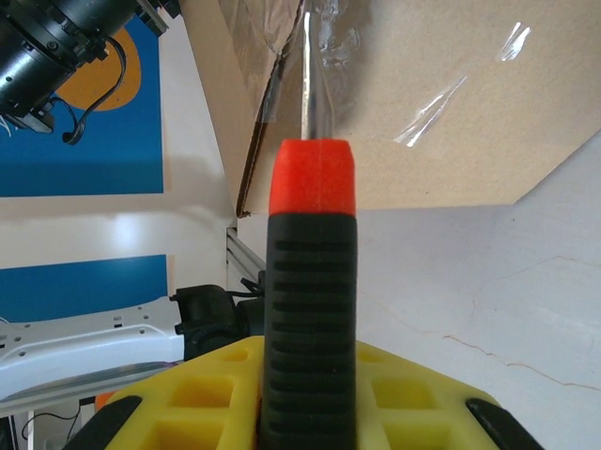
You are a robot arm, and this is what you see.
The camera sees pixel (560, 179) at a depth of 189 millimetres.
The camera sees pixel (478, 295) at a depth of 237 millimetres.
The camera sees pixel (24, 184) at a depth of 603 millimetres.
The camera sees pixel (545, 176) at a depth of 193 millimetres.
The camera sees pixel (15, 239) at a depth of 616 millimetres.
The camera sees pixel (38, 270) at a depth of 642 millimetres.
